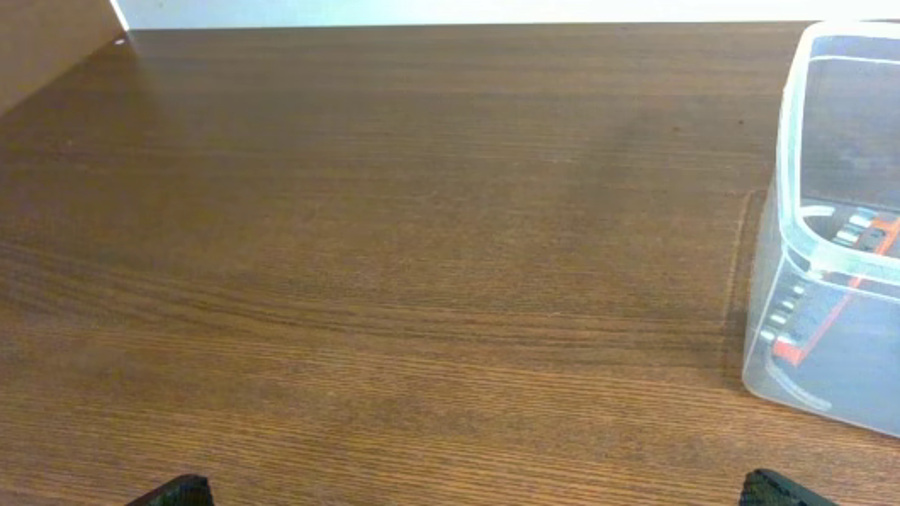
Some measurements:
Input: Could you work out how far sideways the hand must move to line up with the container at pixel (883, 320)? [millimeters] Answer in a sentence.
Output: The horizontal offset in the image from the tool tip to the container at pixel (883, 320) is 137 millimeters right.
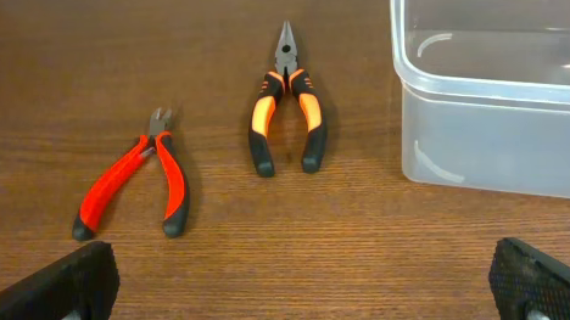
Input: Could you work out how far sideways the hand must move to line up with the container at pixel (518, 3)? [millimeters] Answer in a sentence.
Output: The horizontal offset in the image from the tool tip to the container at pixel (518, 3) is 179 millimeters right.
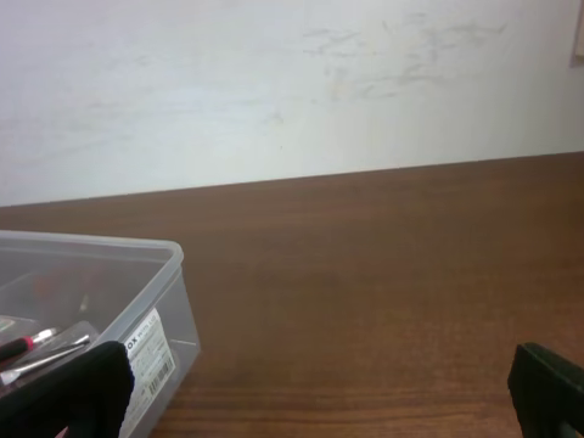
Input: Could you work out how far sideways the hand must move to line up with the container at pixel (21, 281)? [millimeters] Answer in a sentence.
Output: The horizontal offset in the image from the tool tip to the container at pixel (21, 281) is 273 millimeters left.
